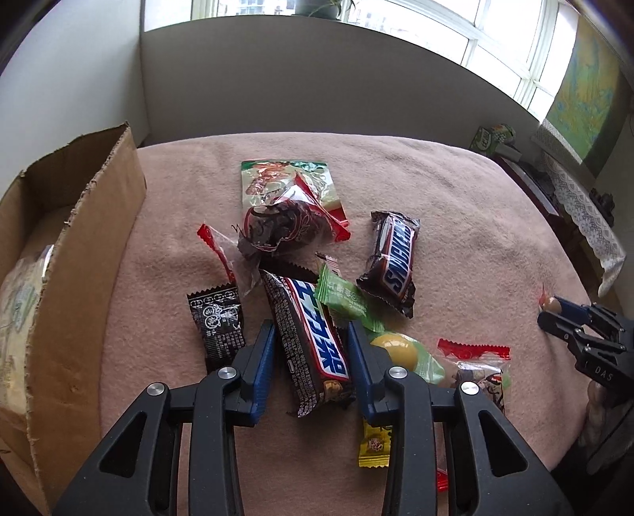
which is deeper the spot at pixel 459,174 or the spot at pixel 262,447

the spot at pixel 459,174

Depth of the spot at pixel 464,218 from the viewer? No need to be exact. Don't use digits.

twenty-one centimetres

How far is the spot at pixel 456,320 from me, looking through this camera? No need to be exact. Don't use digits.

fourteen centimetres

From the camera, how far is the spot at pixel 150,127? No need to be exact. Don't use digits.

fifty-one centimetres

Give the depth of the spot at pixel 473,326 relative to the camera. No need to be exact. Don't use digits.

fourteen centimetres

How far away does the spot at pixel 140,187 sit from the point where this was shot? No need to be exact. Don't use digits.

fifteen centimetres

